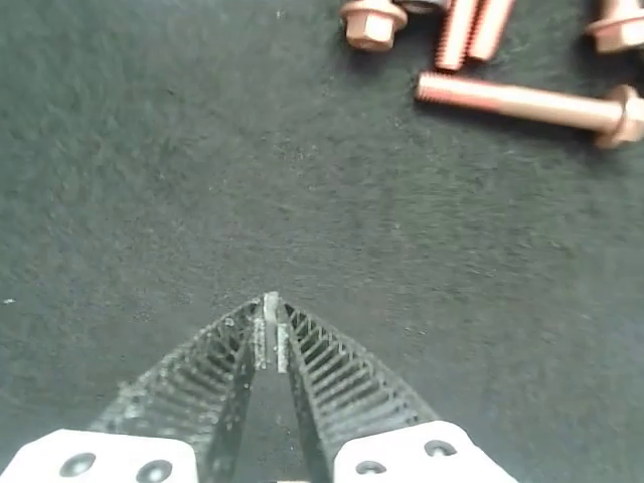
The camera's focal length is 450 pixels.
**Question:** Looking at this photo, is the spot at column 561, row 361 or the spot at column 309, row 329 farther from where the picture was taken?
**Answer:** spot at column 561, row 361

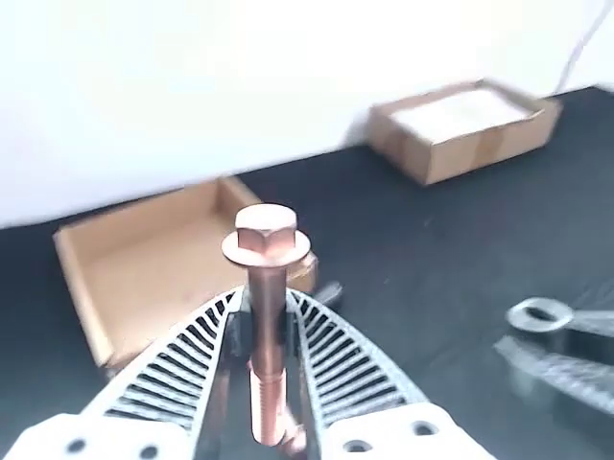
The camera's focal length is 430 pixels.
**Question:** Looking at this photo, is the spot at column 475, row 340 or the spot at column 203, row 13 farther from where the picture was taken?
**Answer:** spot at column 203, row 13

